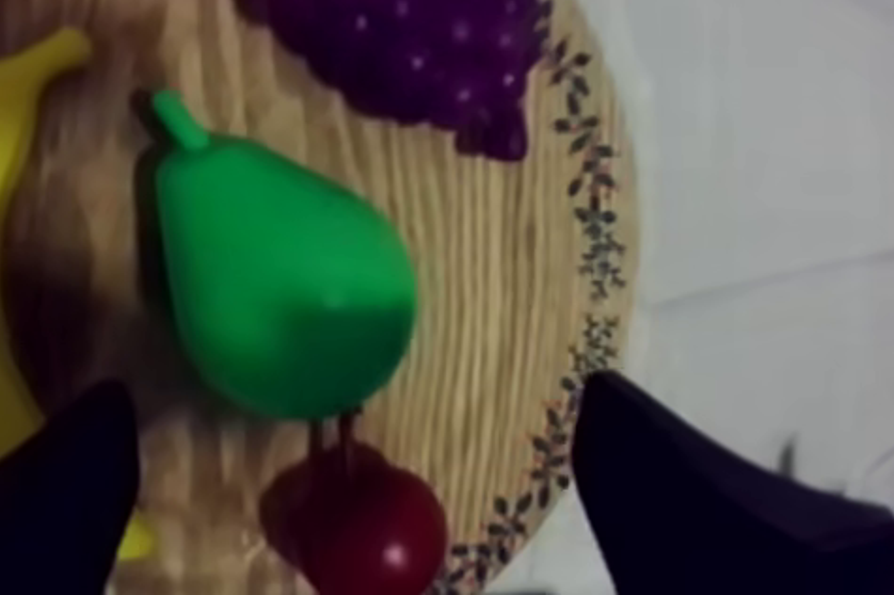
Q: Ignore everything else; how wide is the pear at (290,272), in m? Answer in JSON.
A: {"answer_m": 0.071}
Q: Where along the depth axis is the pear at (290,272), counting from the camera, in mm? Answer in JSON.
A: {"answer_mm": 174}
